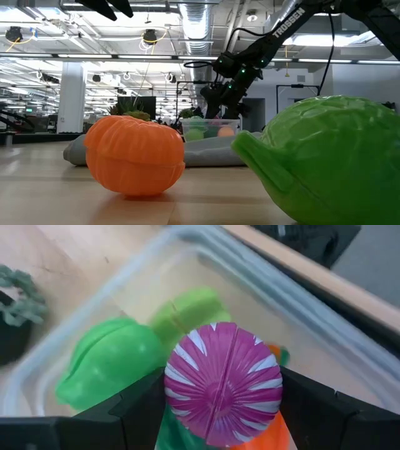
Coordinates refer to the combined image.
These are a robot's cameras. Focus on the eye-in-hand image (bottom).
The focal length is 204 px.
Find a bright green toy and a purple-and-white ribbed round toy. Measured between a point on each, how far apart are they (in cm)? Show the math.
Bright green toy: at (109, 365), depth ≈ 10.5 cm
Purple-and-white ribbed round toy: at (223, 383), depth ≈ 8.4 cm
Gap across the image ≈ 5.7 cm
Depth gap = 10.5 − 8.4 = 2.1 cm
Straight-line distance = √(gap across the image² + depth gap²) = √(5.7² + 2.1²) = 6.1 cm
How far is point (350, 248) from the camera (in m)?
1.004
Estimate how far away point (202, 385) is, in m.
0.085
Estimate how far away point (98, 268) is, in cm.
22.4
